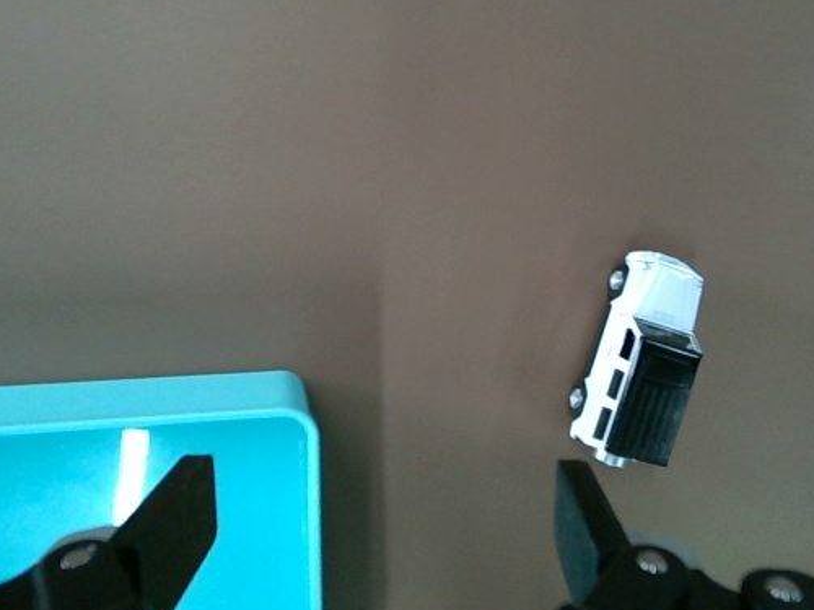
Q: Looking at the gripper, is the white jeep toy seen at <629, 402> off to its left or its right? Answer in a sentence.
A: Measured against the claw, the white jeep toy seen at <629, 402> lies right.
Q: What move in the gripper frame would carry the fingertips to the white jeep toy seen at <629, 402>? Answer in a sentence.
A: The hand-frame displacement from the fingertips to the white jeep toy seen at <629, 402> is 12.5 cm right, 5.2 cm down and 18.9 cm forward.
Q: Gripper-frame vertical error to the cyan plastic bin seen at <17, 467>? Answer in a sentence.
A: The up/down move of the end effector in its own frame that lines it up with the cyan plastic bin seen at <17, 467> is 8.7 cm down.
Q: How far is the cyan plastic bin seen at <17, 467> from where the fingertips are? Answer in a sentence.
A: From the fingertips, the distance to the cyan plastic bin seen at <17, 467> comes to 30.1 cm.
